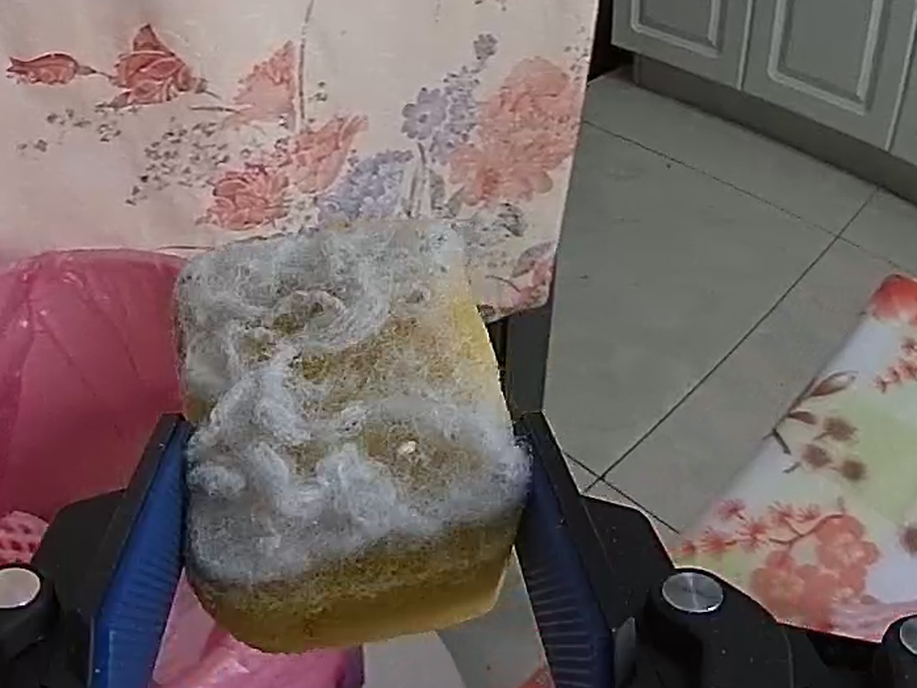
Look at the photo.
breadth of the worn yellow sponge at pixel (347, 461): 4.5 cm
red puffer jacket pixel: red puffer jacket not found
